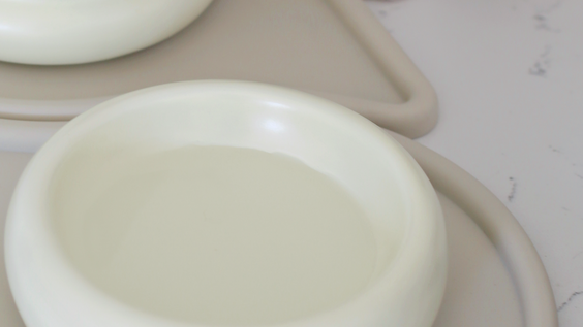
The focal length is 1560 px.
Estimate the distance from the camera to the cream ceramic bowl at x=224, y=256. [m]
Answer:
I'd say 0.579m.
